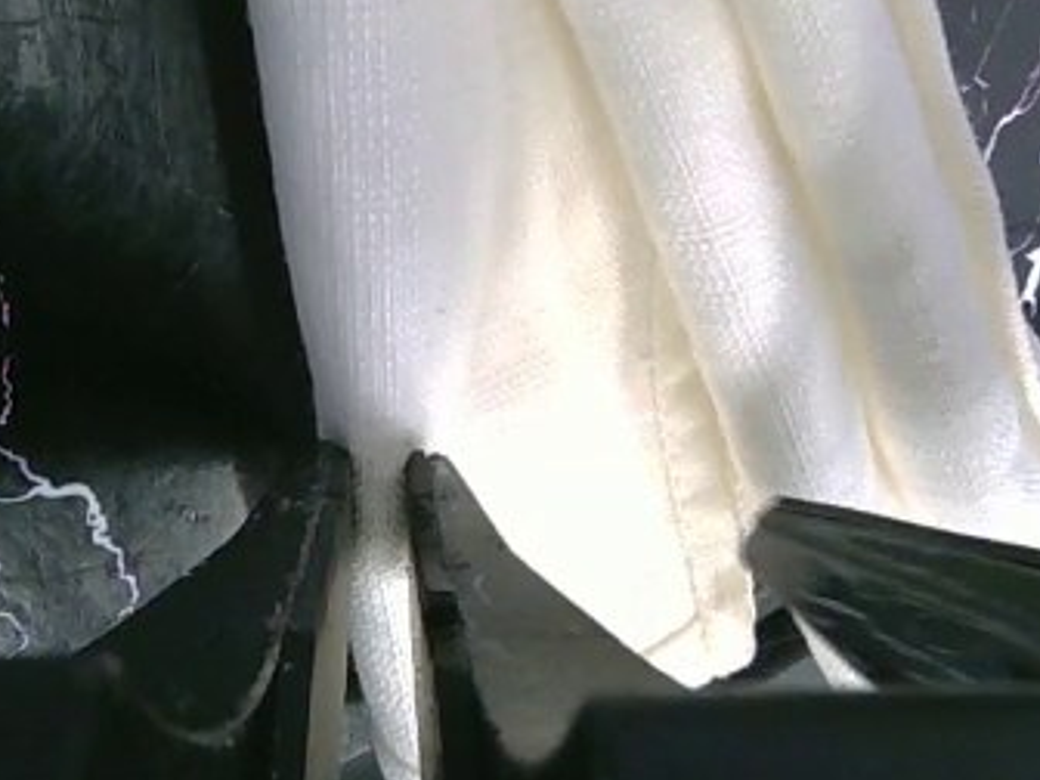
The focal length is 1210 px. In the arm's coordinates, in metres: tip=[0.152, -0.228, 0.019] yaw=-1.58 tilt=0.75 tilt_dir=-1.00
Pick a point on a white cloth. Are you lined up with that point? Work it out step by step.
White cloth: at (639, 212)
Spot straight below the gripper: (385, 480)
Offset right in the image ~ 0.034 m
Offset up in the image ~ 0.029 m
Image right, in the arm's axes = (cos(yaw), sin(yaw)) = (cos(-1.58), sin(-1.58)) = (-0.009, -1.000)
Image up, in the arm's axes = (-sin(yaw), cos(yaw)) = (1.000, -0.009)
Move = offset right * image right + offset up * image up = 0.034 * (-0.009, -1.000) + 0.029 * (1.000, -0.009) = (0.029, -0.034) m
New position = tip + move = (0.152, -0.228) + (0.029, -0.034) = (0.181, -0.262) m
Distance to move = sqrt(0.029**2 + (-0.034)**2) = 0.045 m
Lined up (within 0.02 m)? 0.045 >= 0.02, so no
